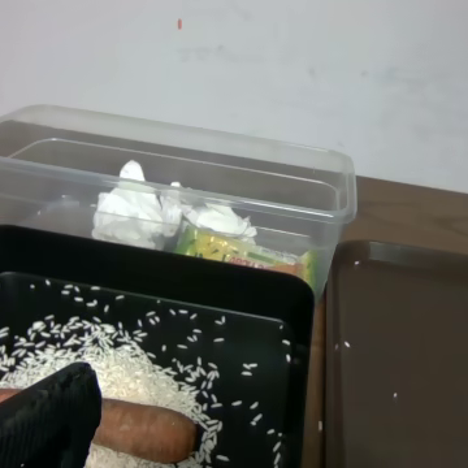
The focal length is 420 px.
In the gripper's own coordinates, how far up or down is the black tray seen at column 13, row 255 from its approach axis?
9.2 cm down.
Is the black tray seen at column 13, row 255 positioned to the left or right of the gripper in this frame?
Left.
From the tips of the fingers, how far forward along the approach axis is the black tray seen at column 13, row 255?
22.5 cm.
